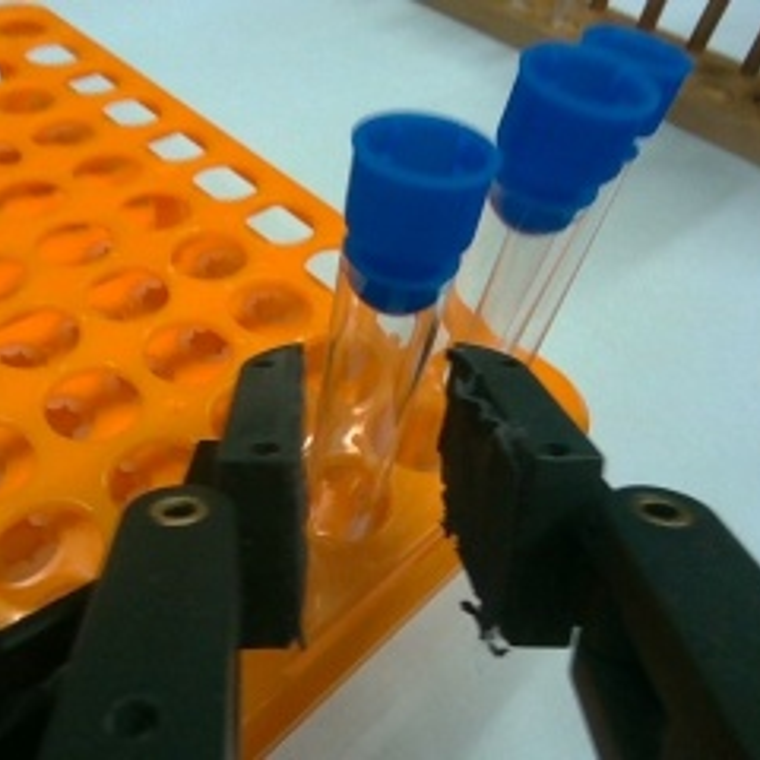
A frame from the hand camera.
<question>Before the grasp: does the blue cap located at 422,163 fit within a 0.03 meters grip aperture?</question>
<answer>yes</answer>
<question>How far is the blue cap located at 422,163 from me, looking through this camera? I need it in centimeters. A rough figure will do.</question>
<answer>7 centimeters</answer>
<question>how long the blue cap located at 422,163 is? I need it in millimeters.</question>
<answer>19 millimeters</answer>
